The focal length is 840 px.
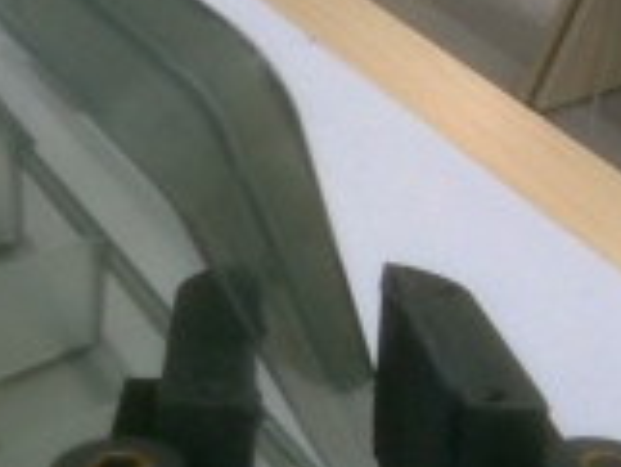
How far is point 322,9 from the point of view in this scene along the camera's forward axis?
48.4 centimetres

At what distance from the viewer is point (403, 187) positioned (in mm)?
331

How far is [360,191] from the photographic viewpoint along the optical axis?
0.324 m

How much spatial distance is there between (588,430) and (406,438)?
19.1 centimetres

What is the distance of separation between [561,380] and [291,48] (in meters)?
0.203

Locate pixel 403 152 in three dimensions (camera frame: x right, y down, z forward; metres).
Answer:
(0.037, -0.033, 0.350)

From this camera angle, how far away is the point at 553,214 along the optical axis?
0.380 meters

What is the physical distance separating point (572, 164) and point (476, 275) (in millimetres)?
142

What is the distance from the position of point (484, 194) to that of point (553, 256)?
3.8cm

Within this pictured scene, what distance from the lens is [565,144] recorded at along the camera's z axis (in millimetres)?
429

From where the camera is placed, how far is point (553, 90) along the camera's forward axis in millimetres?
1781

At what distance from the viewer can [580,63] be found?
1.777 m

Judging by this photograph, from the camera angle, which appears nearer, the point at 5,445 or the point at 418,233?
the point at 5,445

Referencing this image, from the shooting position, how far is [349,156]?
1.116 ft

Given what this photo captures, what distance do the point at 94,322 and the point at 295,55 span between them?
204 mm

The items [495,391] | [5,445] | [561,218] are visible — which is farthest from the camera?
[561,218]

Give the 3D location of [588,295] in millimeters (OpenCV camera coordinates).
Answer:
(98, 22, 307)

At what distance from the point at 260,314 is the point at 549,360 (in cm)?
20.7

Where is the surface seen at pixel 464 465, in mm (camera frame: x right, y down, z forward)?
(13, 20, 74)

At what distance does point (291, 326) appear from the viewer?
8.9cm

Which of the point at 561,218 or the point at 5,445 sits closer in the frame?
the point at 5,445

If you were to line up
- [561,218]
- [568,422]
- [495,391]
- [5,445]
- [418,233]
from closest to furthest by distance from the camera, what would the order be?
[495,391] < [5,445] < [568,422] < [418,233] < [561,218]

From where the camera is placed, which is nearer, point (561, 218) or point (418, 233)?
point (418, 233)
